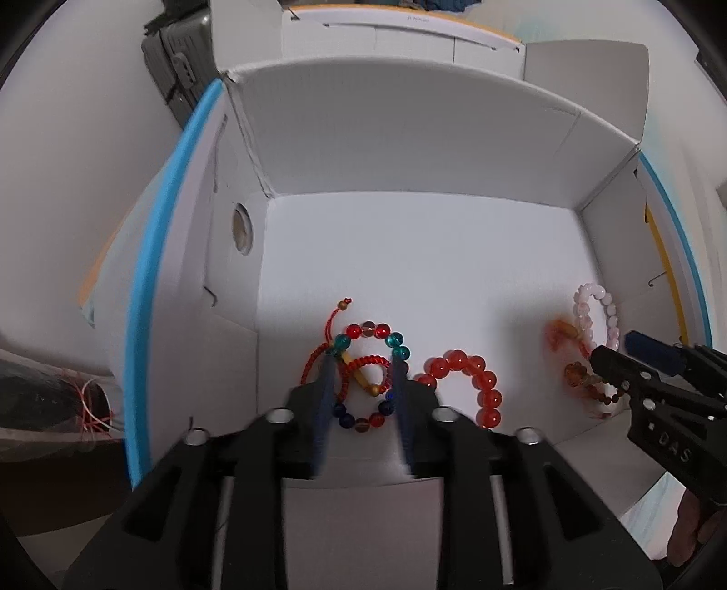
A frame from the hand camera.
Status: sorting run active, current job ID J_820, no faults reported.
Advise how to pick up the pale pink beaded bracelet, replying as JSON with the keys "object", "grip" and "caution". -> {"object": "pale pink beaded bracelet", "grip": "pinch gently across a few beads", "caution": "lift slowly and avoid stretching or snagging the string"}
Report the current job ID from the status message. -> The current job ID is J_820.
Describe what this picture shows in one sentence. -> A black gripper is held over an open white box with several colorful beaded bracelets inside it.
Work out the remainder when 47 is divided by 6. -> The remainder is 5.
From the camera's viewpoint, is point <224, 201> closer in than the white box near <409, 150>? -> yep
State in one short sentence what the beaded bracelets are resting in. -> The beaded bracelets are resting in an open white box.
